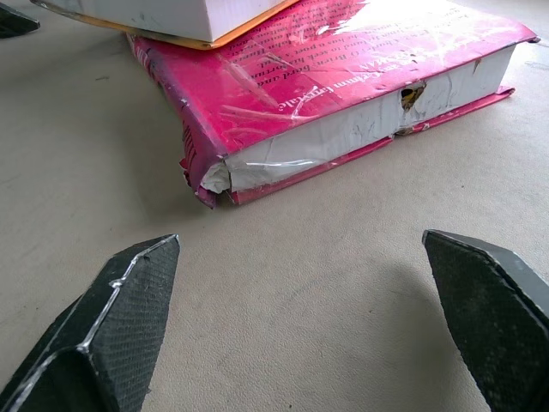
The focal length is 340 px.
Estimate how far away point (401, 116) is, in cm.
14.0
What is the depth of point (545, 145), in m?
0.139
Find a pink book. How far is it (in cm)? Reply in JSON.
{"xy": [343, 103], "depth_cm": 12.3}
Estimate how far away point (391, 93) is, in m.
0.129
